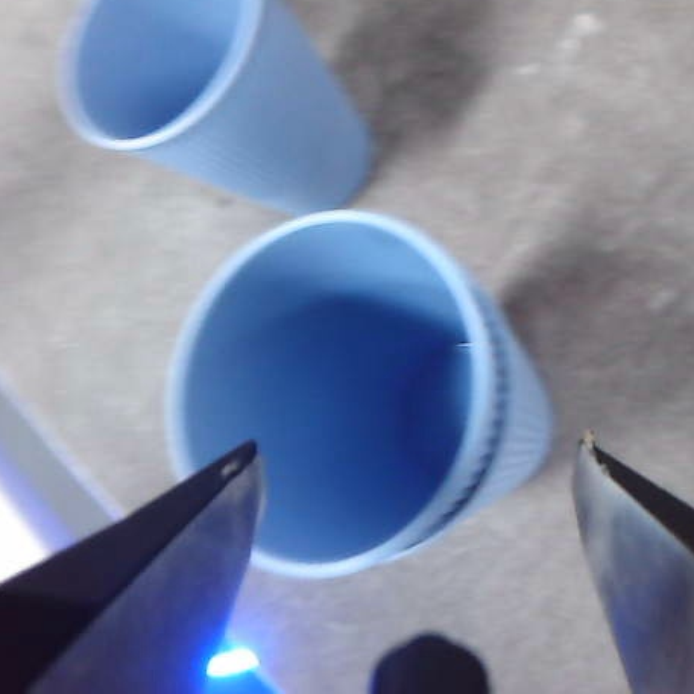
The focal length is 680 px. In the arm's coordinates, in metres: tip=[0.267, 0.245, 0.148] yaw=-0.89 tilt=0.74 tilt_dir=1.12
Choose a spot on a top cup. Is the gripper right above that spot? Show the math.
Top cup: at (263, 110)
Going straight down, the gripper lands at: (547, 495)
Gap right in the image ~ -0.075 m
Gap up in the image ~ 0.125 m
Image right, in the arm's axes = (cos(yaw), sin(yaw)) = (cos(-0.89), sin(-0.89)) = (0.629, -0.777)
Image up, in the arm's axes = (-sin(yaw), cos(yaw)) = (0.777, 0.629)
Move = gap right * image right + gap up * image up = -0.075 * (0.629, -0.777) + 0.125 * (0.777, 0.629) = (0.050, 0.137) m
Goal = tip + move = (0.267, 0.245) + (0.050, 0.137) = (0.317, 0.382) m
Length of the move = sqrt(0.050**2 + 0.137**2) = 0.146 m
Lined up (within 0.02 m)? 0.146 >= 0.02, so no
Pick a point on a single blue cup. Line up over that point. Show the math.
Single blue cup: at (181, 72)
Going straight down, the gripper lands at: (547, 495)
Gap right in the image ~ -0.129 m
Gap up in the image ~ 0.166 m
Image right, in the arm's axes = (cos(yaw), sin(yaw)) = (cos(-0.89), sin(-0.89)) = (0.629, -0.777)
Image up, in the arm's axes = (-sin(yaw), cos(yaw)) = (0.777, 0.629)
Move = gap right * image right + gap up * image up = -0.129 * (0.629, -0.777) + 0.166 * (0.777, 0.629) = (0.048, 0.205) m
Goal = tip + move = (0.267, 0.245) + (0.048, 0.205) = (0.315, 0.450) m
Length of the move = sqrt(0.048**2 + 0.205**2) = 0.211 m
Lined up already (within 0.02 m)? 0.211 >= 0.02, so no
